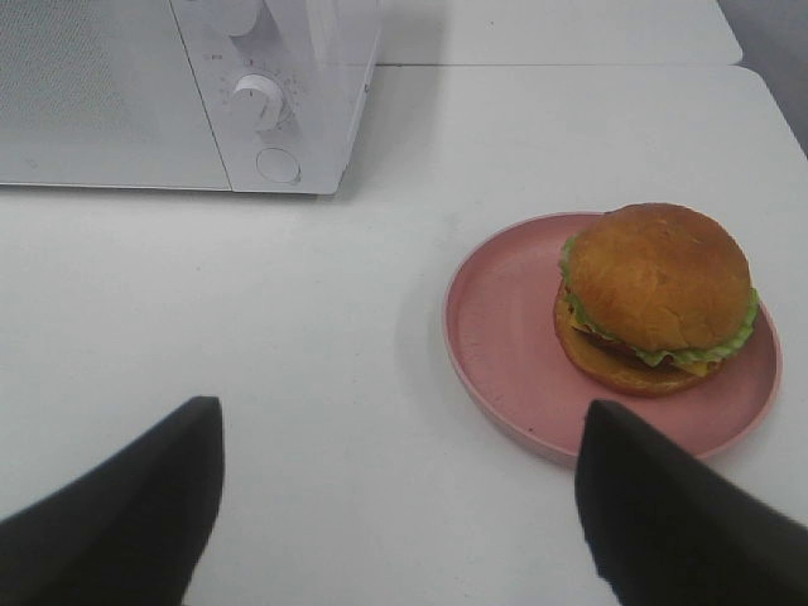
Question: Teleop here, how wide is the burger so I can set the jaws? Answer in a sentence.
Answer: I'd say 11.5 cm.

